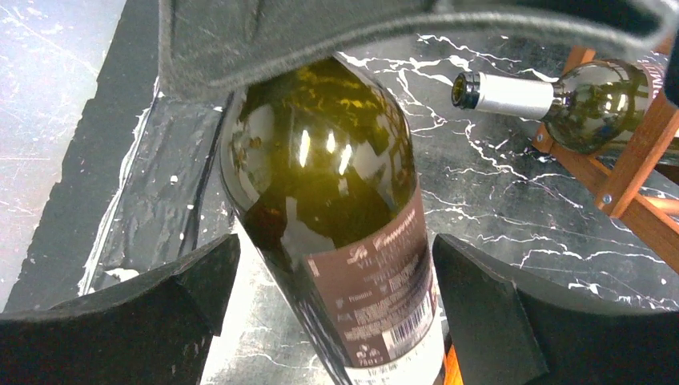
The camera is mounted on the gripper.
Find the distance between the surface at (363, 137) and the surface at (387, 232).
Roughly 1.4 in.
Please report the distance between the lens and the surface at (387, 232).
Roughly 4.8 in.
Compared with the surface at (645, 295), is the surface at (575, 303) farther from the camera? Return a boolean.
False
